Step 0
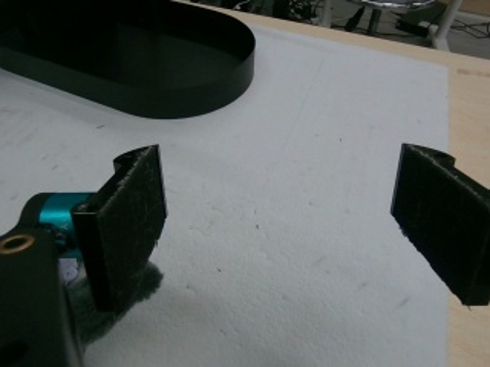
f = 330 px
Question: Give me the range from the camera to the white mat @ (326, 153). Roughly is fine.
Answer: 25 cm

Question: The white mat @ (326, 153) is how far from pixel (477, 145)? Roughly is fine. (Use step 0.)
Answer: 15 cm

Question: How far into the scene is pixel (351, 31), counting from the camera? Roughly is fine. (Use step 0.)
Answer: 97 cm

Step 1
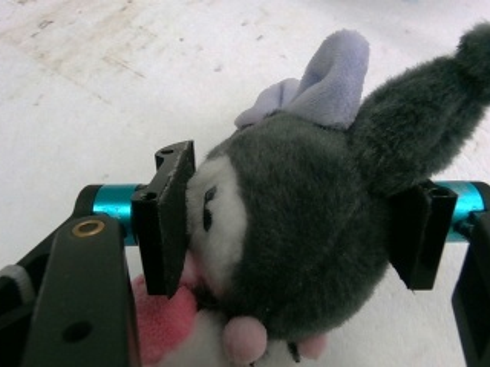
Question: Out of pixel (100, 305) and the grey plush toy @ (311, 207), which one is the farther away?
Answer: The grey plush toy @ (311, 207)

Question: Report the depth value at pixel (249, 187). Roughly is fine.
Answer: 9 cm

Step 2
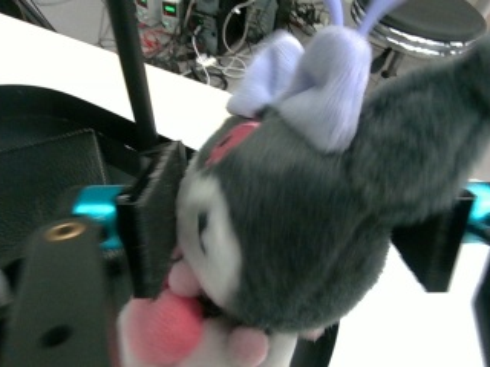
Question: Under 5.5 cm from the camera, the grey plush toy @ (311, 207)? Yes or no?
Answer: No

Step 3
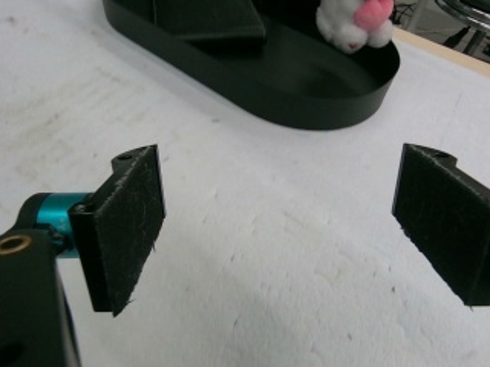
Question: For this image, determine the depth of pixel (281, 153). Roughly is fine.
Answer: 23 cm

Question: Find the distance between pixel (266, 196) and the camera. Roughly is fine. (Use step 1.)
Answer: 8 cm

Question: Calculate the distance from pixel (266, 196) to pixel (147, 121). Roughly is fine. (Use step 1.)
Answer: 10 cm

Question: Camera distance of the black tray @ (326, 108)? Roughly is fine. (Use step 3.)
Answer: 23 cm

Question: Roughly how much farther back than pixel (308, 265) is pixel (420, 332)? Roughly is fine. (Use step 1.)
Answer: 4 cm

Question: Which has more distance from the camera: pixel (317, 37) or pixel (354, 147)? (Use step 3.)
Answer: Pixel (317, 37)

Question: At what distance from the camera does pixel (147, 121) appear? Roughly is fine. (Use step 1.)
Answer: 16 cm

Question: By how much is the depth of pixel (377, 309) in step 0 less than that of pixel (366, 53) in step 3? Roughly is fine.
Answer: 13 cm

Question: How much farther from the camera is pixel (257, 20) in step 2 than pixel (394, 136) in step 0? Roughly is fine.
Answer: 116 cm

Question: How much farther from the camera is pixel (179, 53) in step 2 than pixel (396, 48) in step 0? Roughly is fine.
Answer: 107 cm

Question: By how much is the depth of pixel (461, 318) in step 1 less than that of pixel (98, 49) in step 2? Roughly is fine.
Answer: 26 cm

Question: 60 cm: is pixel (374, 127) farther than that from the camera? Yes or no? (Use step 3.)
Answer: No

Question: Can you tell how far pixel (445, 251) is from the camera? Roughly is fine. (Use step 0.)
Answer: 9 cm

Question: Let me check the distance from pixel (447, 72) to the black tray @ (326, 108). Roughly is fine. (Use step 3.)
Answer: 18 cm

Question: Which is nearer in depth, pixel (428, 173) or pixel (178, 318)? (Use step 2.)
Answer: Pixel (428, 173)

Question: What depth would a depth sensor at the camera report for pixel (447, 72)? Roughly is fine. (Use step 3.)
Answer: 32 cm

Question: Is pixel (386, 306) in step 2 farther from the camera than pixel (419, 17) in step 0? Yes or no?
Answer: No

